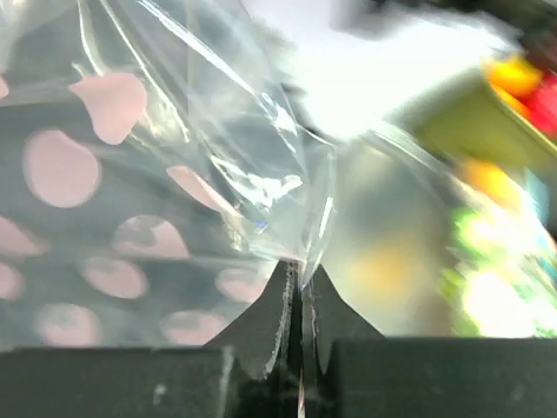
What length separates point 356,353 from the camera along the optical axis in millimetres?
34

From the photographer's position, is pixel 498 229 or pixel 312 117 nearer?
pixel 312 117

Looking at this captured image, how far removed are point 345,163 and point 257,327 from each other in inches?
22.70

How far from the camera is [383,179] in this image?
0.692 meters

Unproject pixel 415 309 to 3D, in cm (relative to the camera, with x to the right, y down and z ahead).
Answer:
(18.2, 13.4, 60.4)

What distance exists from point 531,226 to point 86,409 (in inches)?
31.33

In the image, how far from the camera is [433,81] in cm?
39.7

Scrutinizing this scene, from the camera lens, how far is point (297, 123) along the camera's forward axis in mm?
380

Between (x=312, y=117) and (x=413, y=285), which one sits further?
(x=413, y=285)

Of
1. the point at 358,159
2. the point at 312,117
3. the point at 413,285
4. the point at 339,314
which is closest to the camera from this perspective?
the point at 339,314

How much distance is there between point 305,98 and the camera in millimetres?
385

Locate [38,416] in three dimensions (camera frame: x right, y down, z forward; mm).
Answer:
(-16, 14, 32)

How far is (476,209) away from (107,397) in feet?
2.414

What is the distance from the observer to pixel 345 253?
0.573 metres

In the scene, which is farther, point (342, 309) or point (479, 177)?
point (479, 177)

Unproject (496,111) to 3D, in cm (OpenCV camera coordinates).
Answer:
(32.9, -14.8, 67.6)

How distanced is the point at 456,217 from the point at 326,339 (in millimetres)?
690

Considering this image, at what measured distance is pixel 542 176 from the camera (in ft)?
2.509

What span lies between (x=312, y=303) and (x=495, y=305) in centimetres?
55.8

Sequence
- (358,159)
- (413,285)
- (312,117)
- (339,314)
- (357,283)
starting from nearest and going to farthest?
(339,314) → (312,117) → (357,283) → (413,285) → (358,159)

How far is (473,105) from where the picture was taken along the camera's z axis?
0.691m

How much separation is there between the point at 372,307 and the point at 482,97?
366 mm

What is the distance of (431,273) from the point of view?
66.0cm
